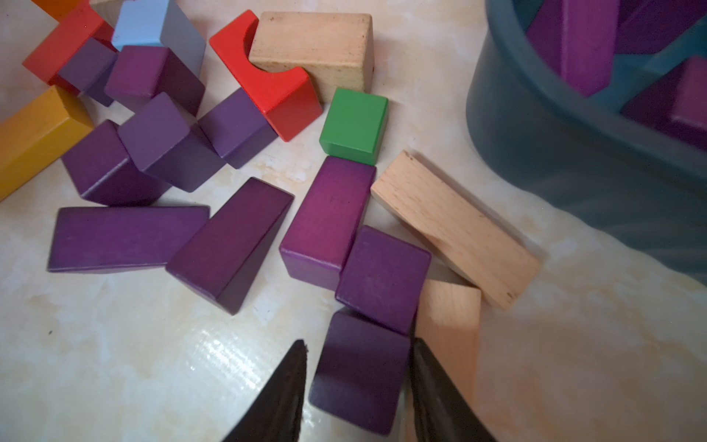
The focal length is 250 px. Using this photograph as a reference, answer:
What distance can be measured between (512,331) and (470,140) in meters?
0.09

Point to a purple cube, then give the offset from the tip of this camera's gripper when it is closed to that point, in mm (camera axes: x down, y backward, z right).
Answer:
[359,376], offset (2, 10, 1)

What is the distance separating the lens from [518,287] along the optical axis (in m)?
0.10

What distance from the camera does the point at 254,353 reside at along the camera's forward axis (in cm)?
11.9

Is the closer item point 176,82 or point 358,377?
point 358,377

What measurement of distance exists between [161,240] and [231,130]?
2.52 inches

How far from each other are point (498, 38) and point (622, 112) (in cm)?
10.6

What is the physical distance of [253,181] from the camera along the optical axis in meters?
0.14

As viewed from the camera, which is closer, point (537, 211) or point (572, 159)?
point (572, 159)

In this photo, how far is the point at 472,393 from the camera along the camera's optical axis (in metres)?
0.09

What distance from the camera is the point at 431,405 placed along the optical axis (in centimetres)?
7.4

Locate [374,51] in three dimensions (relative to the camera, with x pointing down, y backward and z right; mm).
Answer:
(-93, -153, 12)

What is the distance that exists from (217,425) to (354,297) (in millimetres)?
90

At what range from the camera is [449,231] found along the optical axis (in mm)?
110

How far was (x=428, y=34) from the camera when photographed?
152 mm

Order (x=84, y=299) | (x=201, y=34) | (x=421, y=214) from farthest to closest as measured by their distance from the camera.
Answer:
1. (x=201, y=34)
2. (x=84, y=299)
3. (x=421, y=214)

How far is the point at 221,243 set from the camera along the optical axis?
0.12m

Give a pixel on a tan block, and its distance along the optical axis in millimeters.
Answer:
(448, 325), 100 millimeters

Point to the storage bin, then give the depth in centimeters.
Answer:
(536, 146), 8.5 centimeters

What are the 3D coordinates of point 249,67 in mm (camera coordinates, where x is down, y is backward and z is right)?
(-68, -125, -53)
